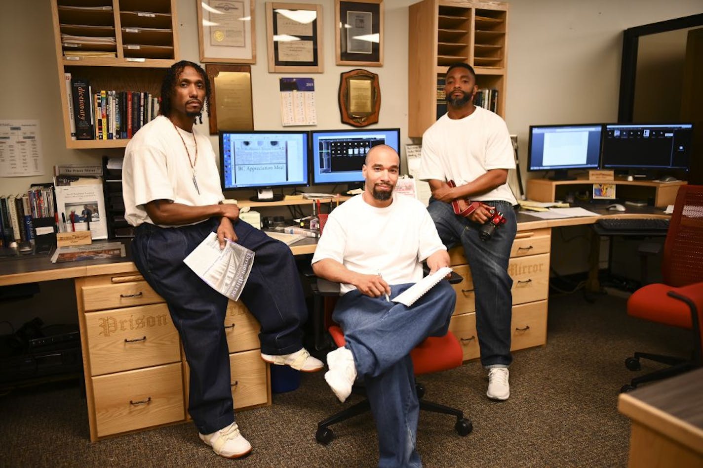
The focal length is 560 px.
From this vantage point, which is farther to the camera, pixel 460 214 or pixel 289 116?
pixel 289 116

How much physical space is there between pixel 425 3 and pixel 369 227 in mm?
1720

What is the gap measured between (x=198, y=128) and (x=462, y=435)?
204cm

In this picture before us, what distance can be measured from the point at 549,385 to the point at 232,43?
2407 mm

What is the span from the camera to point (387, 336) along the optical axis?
1949mm

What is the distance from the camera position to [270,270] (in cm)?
238

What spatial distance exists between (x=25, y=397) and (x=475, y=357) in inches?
89.4

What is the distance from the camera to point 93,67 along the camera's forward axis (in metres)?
2.76

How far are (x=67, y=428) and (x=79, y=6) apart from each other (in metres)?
1.90

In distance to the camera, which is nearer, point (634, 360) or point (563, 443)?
point (563, 443)

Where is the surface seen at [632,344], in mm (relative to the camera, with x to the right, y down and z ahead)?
(1620, 637, 3236)

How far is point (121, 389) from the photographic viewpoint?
2.33m

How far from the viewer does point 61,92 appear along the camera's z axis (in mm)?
2551

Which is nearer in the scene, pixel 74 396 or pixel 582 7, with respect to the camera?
pixel 74 396

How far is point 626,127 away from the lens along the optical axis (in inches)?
146

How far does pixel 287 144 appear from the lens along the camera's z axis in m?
3.04

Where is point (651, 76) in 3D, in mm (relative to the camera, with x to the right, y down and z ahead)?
(2314, -1211, 4332)

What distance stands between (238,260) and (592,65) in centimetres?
325

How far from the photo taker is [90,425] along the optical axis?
231cm

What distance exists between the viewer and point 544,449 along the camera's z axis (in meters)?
2.21

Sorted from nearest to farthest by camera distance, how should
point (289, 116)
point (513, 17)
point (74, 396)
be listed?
point (74, 396) → point (289, 116) → point (513, 17)

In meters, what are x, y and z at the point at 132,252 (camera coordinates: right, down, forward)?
(-0.90, 0.08, 2.29)

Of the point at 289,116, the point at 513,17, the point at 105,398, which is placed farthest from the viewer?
the point at 513,17
